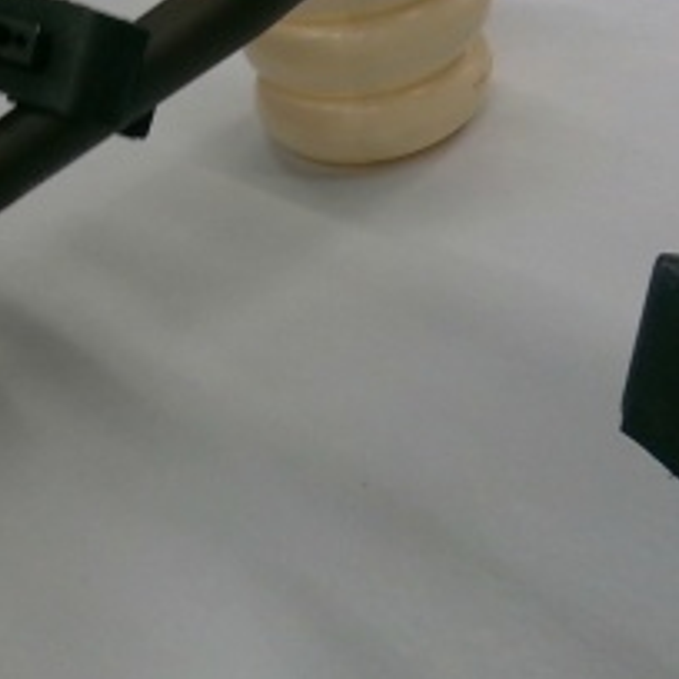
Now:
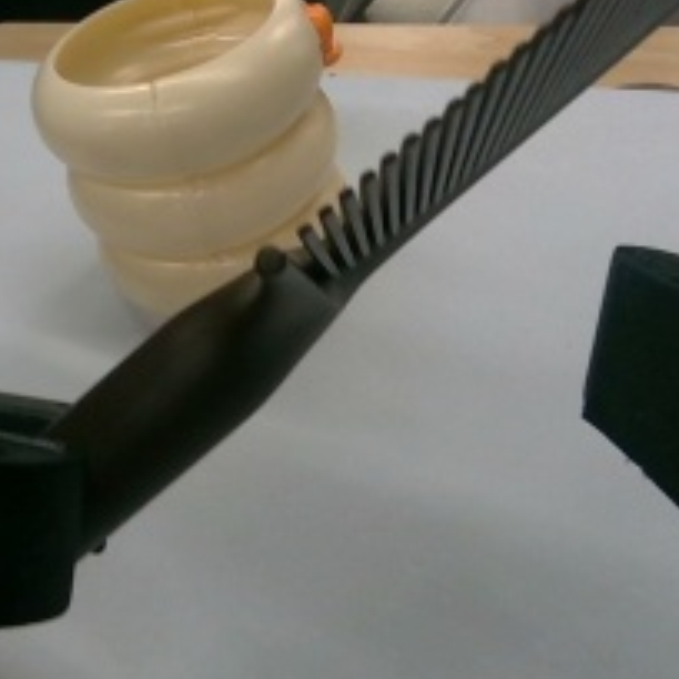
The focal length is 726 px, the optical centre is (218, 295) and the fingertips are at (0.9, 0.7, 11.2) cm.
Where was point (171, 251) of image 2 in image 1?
[323, 90]
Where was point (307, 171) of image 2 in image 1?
[455, 31]
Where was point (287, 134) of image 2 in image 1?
out of view
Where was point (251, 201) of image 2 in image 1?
[401, 46]
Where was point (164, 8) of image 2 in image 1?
out of view
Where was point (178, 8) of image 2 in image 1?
out of view
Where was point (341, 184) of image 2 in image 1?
[487, 54]
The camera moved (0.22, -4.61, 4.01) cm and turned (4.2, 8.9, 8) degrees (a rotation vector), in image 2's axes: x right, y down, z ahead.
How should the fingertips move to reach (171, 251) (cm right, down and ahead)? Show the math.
In image 1: (323, 90)
Lens distortion: small
With the camera's turn undone = (323, 90) rotated by (-4.2, -8.9, -8) degrees = (184, 143)
Parallax in y = 143 - 251 = -108 px
Pixels from centre = 143 - 295 = -152 px
Depth = (focal length * move down - pixels from centre * move ahead) / parallax = (726 * (-4.61) - (-152) * 4.01) / (-108) = (-3346.86 - (-609.52)) / (-108) = -2737.34 / (-108) = 25.3 cm
Right of the camera = (x - centre x) * depth / focal length = (171 - 218) * 25.3 / 726 = -1.6 cm
Down from the camera = (y - centre y) * depth / focal length = (251 - 295) * 25.3 / 726 = -1.5 cm
From the fingertips = (right, down, depth) - fingertips = (-1.6, -1.5, 25.3) - (0.9, 0.7, 11.2) = (-2.5, -2.2, 14.1) cm
Would the fingertips close on that exact spot? no
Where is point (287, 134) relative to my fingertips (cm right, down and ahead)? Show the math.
In image 1: out of view, so can't triangulate
Depth by eye: about 23.8 cm
Right of the camera = (x - centre x) * depth / focal length = (287 - 218) * 23.8 / 726 = 2.3 cm
Down from the camera = (y - centre y) * depth / focal length = (134 - 295) * 23.8 / 726 = -5.3 cm
From the fingertips = (right, down, depth) - fingertips = (2.3, -5.3, 23.8) - (0.9, 0.7, 11.2) = (1.4, -6.0, 12.6) cm
Would the fingertips close on that exact spot? no
